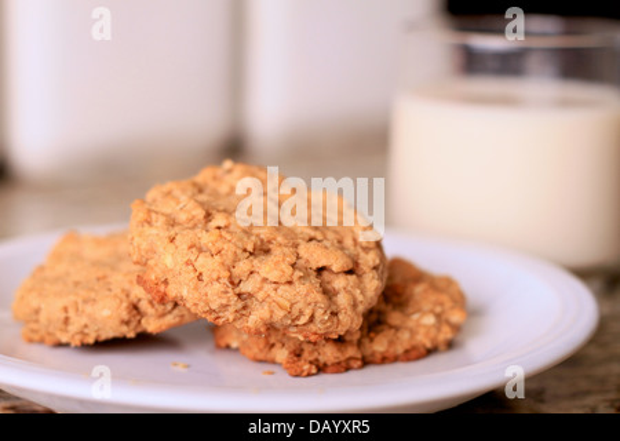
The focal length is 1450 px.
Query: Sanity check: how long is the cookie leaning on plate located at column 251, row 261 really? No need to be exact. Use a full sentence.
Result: Taking its longest dimension, the cookie leaning on plate located at column 251, row 261 measures about 3 in.
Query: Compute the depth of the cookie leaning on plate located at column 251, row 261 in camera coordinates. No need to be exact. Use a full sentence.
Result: Looking through the camera, the cookie leaning on plate located at column 251, row 261 is about 16 in away.
